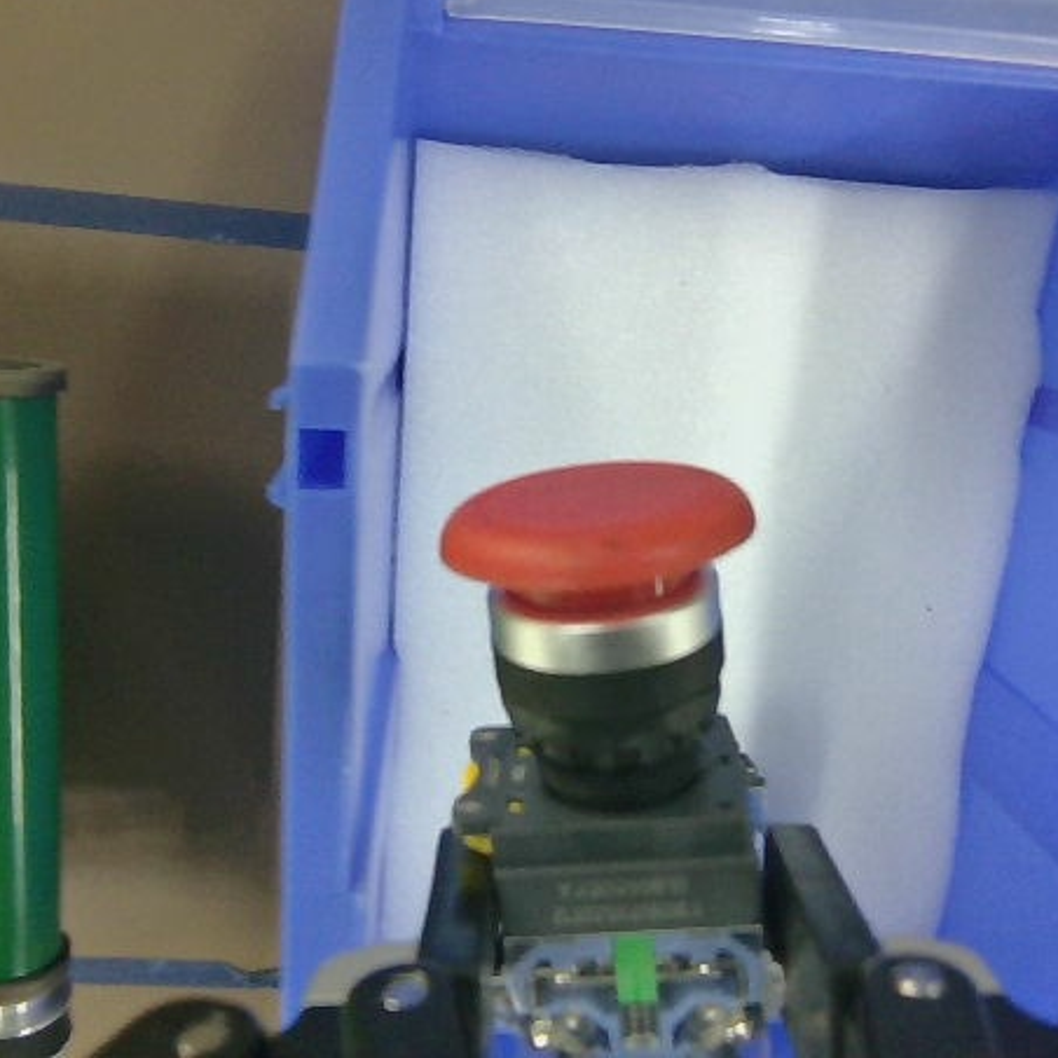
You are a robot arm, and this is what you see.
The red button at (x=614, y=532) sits 130 millimeters from the camera.
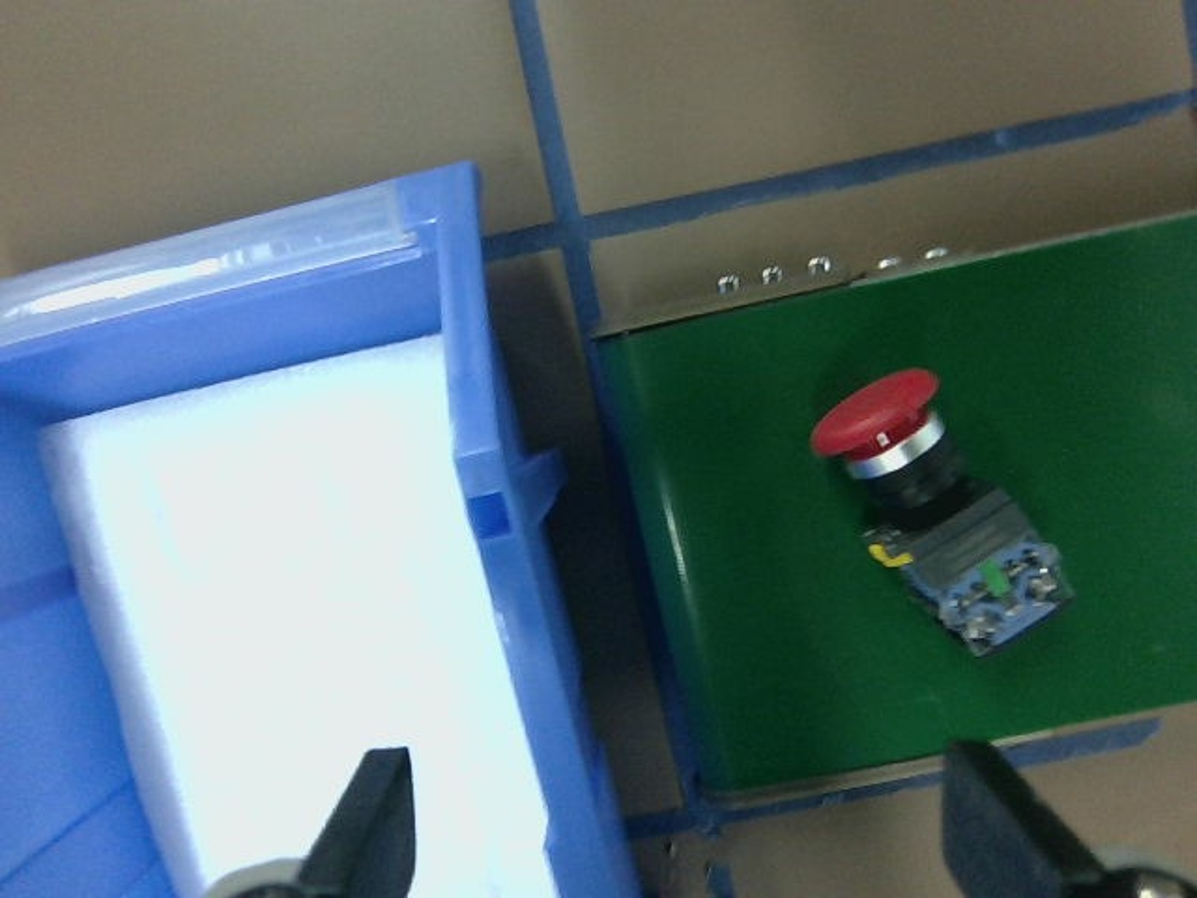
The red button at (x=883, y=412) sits 249 millimeters from the camera.
